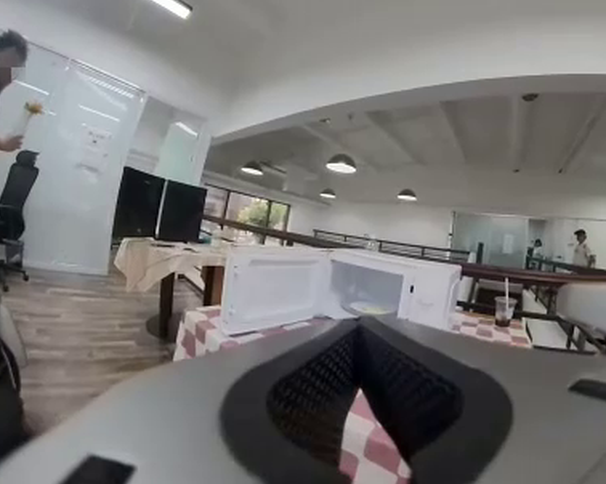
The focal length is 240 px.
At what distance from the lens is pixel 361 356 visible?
104 millimetres

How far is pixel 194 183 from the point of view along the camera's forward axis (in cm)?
358.0

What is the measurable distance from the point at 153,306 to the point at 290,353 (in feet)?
9.742

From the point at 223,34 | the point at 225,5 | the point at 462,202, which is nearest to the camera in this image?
the point at 225,5

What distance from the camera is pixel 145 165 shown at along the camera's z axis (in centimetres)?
306.3

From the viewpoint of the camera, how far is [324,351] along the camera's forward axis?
0.086 metres

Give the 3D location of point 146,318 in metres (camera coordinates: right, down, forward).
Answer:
(-1.501, 0.755, 2.202)

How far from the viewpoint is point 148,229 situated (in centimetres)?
180.7

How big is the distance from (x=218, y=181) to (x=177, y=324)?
11.920 feet

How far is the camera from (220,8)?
2.254m

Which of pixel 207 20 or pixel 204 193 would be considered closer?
pixel 204 193

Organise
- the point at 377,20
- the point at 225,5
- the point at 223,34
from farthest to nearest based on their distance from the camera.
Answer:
the point at 223,34, the point at 225,5, the point at 377,20

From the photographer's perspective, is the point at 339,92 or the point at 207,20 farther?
the point at 207,20

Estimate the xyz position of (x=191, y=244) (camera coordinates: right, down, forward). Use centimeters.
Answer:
(-93.4, 3.7, 201.2)

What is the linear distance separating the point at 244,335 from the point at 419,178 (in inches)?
211.57

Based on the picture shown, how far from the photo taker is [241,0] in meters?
2.105

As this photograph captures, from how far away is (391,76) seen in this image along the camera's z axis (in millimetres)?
1463

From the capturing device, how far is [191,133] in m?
3.341

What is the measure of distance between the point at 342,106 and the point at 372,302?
5.443 feet

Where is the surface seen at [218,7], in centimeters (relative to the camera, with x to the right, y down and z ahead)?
(-124.5, -290.5, 222.5)

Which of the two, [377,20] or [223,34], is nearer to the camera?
[377,20]

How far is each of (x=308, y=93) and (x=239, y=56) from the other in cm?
214.4

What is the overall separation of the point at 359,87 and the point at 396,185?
3.848 m
